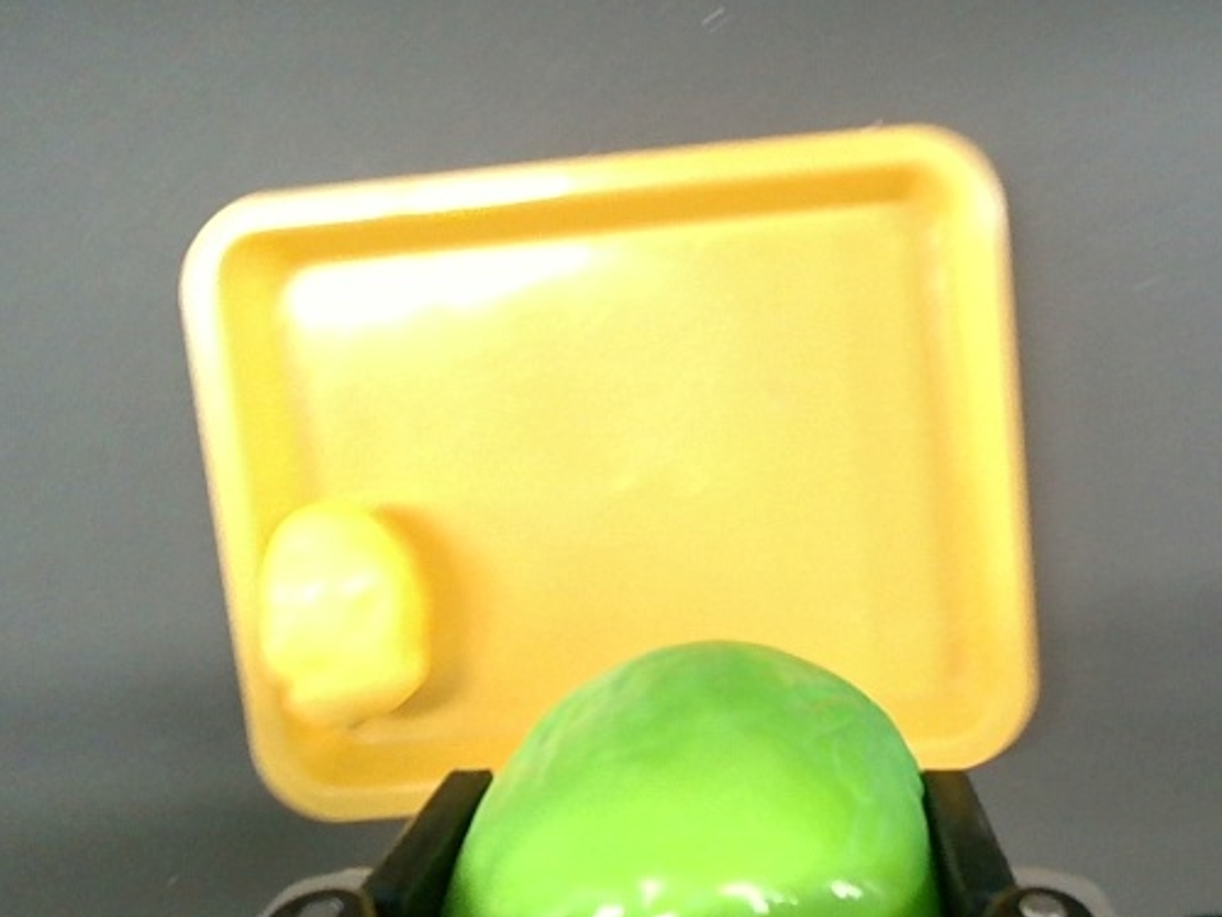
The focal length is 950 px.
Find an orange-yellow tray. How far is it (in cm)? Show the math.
Position in the image: (686, 393)
Endpoints: (215, 508), (1017, 440)
Span in the image = sqrt((1017 - 215)^2 + (508 - 440)^2) = 805 px
Actual span: about 32.9 cm
Depth = focal length * actual span / span in the image = 950 * 32.9 / 805 = 38.8 cm
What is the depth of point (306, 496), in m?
0.409
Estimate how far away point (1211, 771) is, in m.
0.425
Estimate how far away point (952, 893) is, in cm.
12.5
